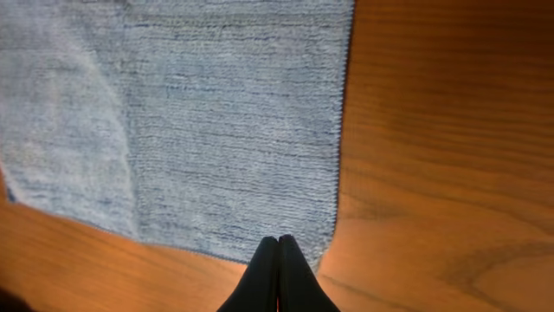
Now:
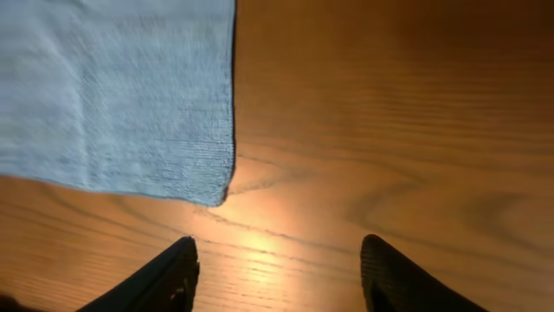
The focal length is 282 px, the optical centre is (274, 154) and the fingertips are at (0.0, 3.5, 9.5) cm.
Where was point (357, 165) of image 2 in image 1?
[474, 210]
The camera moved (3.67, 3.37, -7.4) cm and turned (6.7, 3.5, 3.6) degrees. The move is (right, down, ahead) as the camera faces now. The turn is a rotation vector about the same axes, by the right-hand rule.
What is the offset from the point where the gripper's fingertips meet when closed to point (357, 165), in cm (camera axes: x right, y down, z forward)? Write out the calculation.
Same point in image 1: (474, 210)
Lens distortion: small
Without the rotation = (474, 210) rotated by (-6.7, -3.5, -3.6) degrees = (458, 230)
Shift in x = 458 − 357 = 101 px
Pixels from centre = 458 − 274 = 184 px
Depth = (focal length × move right − pixels from centre × move ahead) ÷ shift = (282 × 3.67 − 184 × (-7.4)) ÷ 101 = (1034.94 − (-1361.6)) ÷ 101 = 2396.54 ÷ 101 = 23.7 cm
Right of the camera = (x − centre x) × depth ÷ focal length = (357 − 274) × 23.7 ÷ 282 = 7.0 cm
Down from the camera = (y − centre y) × depth ÷ focal length = (165 − 154) × 23.7 ÷ 282 = 0.9 cm
Offset = (right, down, depth) − fingertips = (7.0, 0.9, 23.7) − (0.0, 3.5, 9.5) = (7.0, -2.6, 14.2) cm
Would the fingertips close on that exact spot? no
